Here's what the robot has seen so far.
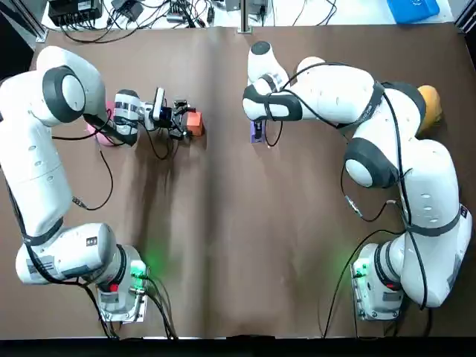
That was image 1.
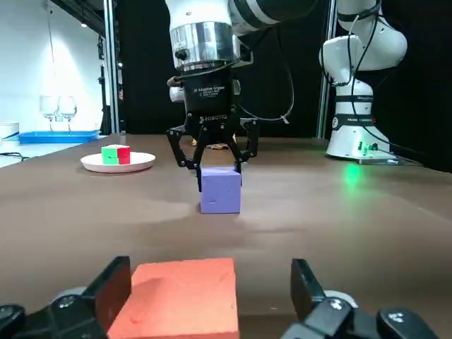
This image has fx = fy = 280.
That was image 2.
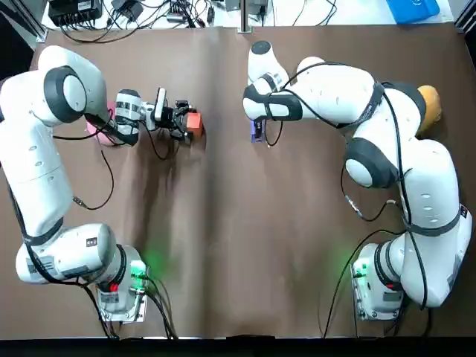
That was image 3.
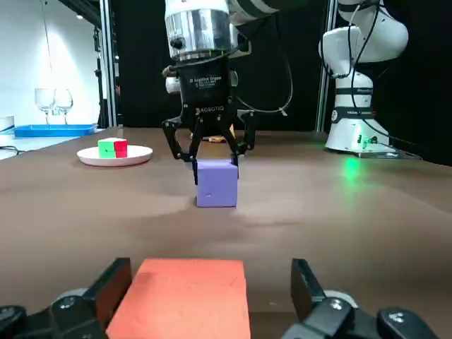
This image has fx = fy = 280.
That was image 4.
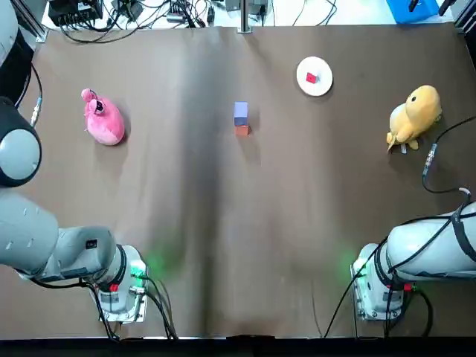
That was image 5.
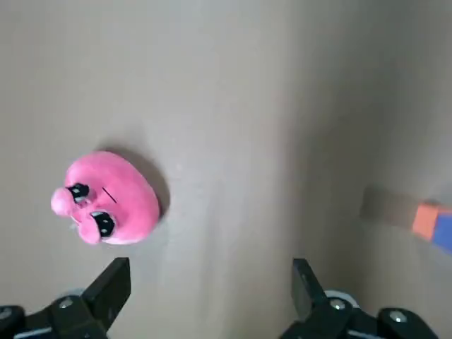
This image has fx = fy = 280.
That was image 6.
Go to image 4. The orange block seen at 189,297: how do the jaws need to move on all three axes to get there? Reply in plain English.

To land the fingertips on the orange block seen at 189,297, translate the gripper 1.0 centimeters to the left, 0.8 centimeters down and 2.2 centimeters back.

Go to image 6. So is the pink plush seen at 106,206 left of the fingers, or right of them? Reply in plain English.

With the gripper as reference, the pink plush seen at 106,206 sits to the left.

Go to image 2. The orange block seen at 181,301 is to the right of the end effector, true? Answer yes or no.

No.

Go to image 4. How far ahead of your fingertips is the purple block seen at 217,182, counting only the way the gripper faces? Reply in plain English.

The approach-axis offset between the TCP and the purple block seen at 217,182 is 24.9 centimeters.

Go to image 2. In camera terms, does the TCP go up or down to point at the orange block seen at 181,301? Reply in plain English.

For pointing at the orange block seen at 181,301, the required shift in the wrist image is down.

